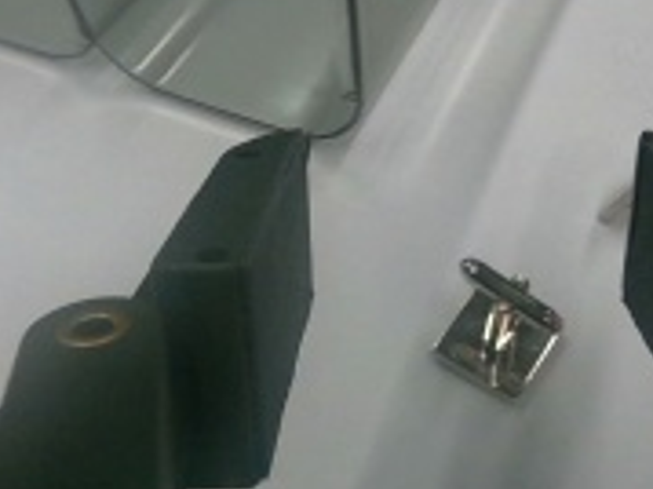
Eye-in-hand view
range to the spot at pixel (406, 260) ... 5.6 inches
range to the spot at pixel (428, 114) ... 6.3 inches
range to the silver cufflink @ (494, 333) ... 5.1 inches
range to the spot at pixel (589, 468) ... 4.6 inches
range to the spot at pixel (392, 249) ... 5.6 inches
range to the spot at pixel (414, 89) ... 6.5 inches
